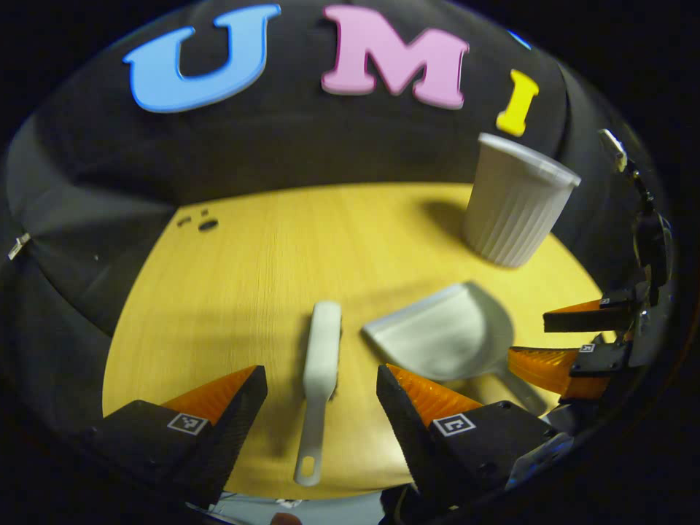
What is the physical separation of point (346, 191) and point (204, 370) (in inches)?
24.07

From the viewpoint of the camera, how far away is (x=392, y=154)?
59.4 cm

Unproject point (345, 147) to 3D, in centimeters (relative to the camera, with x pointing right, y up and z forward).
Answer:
(-0.1, 34.4, 54.8)

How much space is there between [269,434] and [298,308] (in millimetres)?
222

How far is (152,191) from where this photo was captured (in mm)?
462

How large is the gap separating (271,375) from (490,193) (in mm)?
508

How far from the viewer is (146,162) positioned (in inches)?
15.09

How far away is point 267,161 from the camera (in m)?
0.529

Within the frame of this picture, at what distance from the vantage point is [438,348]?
11.91 inches

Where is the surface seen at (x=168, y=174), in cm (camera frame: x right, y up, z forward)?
(-48.3, 28.2, 44.9)

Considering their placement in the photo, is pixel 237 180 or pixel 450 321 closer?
pixel 450 321

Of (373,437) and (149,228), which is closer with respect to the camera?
(373,437)

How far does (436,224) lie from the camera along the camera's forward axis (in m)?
0.553

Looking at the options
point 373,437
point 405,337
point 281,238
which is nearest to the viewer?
point 373,437

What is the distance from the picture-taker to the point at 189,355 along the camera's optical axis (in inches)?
10.44

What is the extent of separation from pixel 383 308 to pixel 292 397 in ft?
0.669

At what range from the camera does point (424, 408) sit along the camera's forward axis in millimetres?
91

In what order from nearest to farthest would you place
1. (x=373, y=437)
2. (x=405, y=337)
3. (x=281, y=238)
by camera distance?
(x=373, y=437)
(x=405, y=337)
(x=281, y=238)

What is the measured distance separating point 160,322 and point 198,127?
49.7cm

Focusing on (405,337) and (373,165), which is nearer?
(405,337)

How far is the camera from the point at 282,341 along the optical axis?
306 millimetres

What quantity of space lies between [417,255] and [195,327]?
440mm

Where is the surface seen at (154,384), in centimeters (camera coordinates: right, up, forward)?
(-28.9, -21.6, 21.3)
